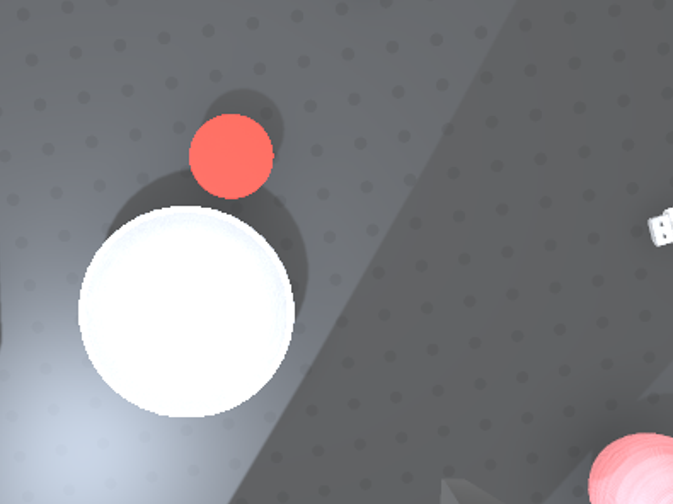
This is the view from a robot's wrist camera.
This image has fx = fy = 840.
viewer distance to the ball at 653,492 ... 40 cm
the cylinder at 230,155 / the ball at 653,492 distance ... 25 cm
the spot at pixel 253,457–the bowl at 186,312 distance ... 8 cm
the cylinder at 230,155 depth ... 39 cm
